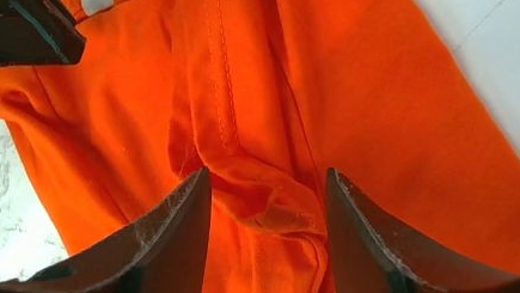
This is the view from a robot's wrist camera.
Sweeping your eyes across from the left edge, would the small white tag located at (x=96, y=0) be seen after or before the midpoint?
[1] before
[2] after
1
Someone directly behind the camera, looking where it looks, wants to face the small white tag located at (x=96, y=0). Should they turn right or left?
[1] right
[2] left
2
